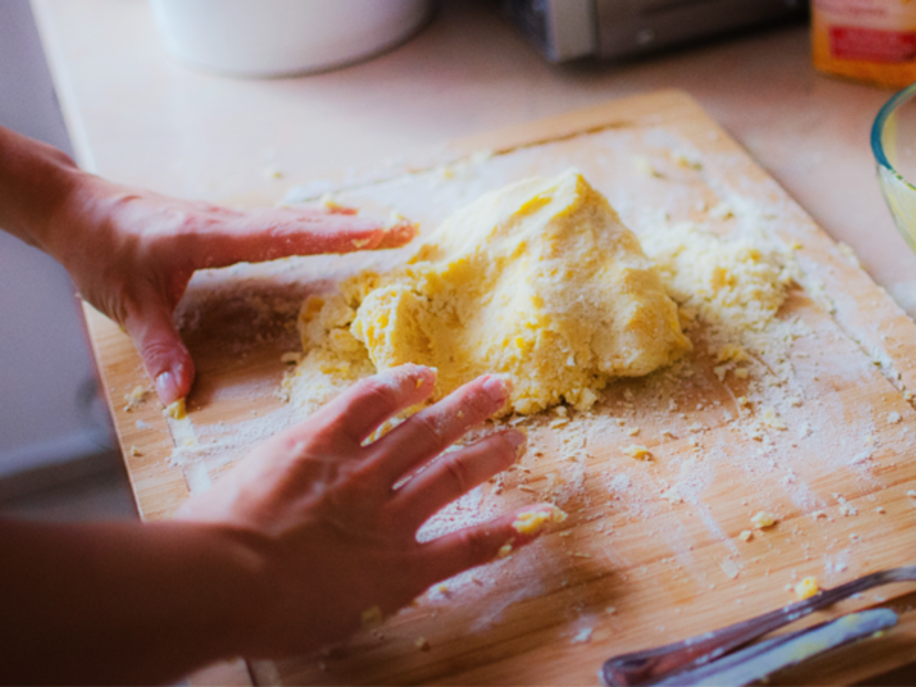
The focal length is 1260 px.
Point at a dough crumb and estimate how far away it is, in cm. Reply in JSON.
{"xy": [538, 519], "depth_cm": 51.6}
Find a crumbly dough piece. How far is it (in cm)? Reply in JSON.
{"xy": [516, 299], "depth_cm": 59.1}
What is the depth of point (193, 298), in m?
0.660
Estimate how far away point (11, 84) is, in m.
0.811
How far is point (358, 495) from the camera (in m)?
0.502
